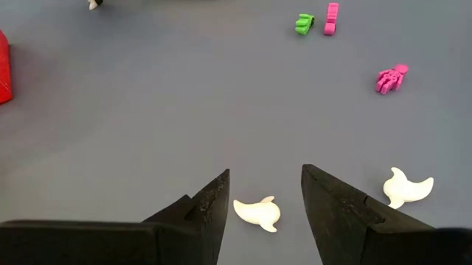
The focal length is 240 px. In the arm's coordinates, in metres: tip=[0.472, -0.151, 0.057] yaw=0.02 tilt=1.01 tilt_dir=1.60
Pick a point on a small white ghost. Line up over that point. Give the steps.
Small white ghost: pixel (259, 213)
Going straight down, the gripper lands at: (256, 214)
Gap right in the picture ≈ 0.002 m
Gap up in the picture ≈ 0.000 m
Picture right, in the arm's axes = (cos(yaw), sin(yaw)) = (cos(0.02), sin(0.02)) = (1.000, 0.020)
Picture up, in the arm's axes = (-sin(yaw), cos(yaw)) = (-0.020, 1.000)
Move = gap right · picture right + gap up · picture up = 0.002 · (1.000, 0.020) + 0.000 · (-0.020, 1.000) = (0.002, 0.000) m
New position = tip + move = (0.472, -0.151) + (0.002, 0.000) = (0.474, -0.151) m
Length of the move = √(0.002² + 0.000²) = 0.002 m
Lined up before the move (within 0.02 m)? 0.002 < 0.02, so yes
